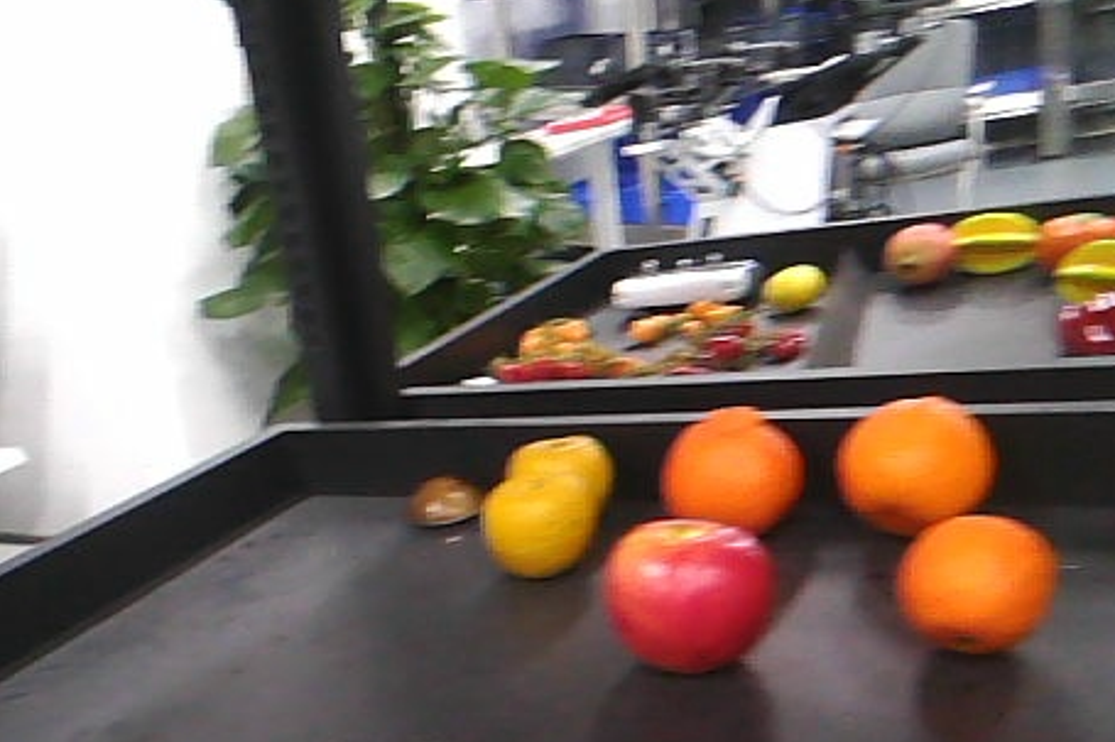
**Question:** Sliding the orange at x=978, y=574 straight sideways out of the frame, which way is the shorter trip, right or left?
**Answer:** right

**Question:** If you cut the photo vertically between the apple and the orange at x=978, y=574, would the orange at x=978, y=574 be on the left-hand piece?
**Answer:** no

